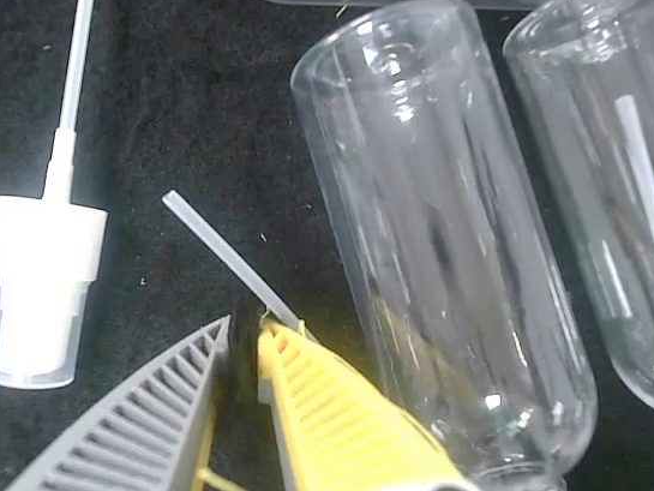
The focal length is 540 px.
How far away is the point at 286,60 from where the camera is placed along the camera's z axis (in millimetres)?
150

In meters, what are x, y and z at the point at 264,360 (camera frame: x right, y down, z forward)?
(-0.014, 0.026, 0.122)

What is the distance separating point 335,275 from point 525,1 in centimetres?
8.5

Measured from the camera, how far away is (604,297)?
132 millimetres

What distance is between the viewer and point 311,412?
103 millimetres

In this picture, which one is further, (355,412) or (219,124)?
(219,124)

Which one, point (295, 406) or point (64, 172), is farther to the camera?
point (64, 172)

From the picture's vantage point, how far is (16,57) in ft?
0.488

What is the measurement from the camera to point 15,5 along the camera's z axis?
150 mm

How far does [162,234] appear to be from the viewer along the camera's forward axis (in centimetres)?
14.2

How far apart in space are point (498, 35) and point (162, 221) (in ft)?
0.332

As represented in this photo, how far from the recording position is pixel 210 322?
0.457ft

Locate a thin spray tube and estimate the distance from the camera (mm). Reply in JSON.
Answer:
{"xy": [227, 261], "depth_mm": 142}

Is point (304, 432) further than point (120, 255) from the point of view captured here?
No

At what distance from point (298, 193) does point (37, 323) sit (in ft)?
0.234

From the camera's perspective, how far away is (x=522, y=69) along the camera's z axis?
0.445 ft

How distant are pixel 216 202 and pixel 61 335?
5.1 centimetres

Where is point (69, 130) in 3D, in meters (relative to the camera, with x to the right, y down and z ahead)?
(-0.065, -0.029, 0.135)
